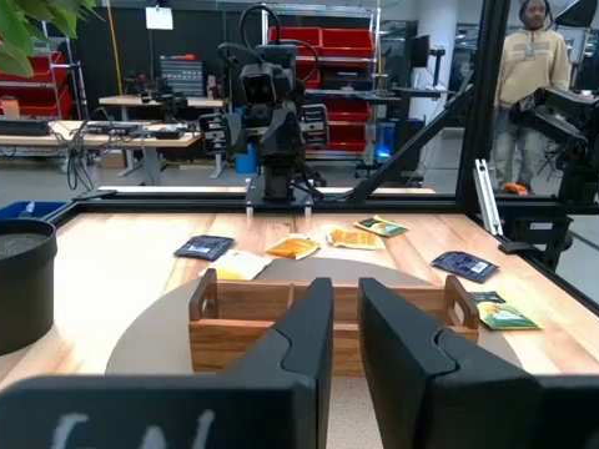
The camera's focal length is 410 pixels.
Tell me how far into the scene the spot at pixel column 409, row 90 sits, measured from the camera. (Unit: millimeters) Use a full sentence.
The depth of the spot at pixel column 409, row 90 is 3871 millimeters.

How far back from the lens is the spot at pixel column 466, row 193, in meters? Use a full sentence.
Looking through the camera, the spot at pixel column 466, row 193 is about 0.76 meters away.

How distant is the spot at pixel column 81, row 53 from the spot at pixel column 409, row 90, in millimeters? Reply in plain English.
Straight-line distance, the spot at pixel column 409, row 90 to the spot at pixel column 81, row 53: 3165 millimeters.

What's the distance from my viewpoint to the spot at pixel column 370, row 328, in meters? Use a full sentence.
The spot at pixel column 370, row 328 sits 0.09 meters from the camera.

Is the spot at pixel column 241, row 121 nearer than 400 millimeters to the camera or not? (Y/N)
N.

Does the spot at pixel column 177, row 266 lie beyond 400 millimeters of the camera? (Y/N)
Y.

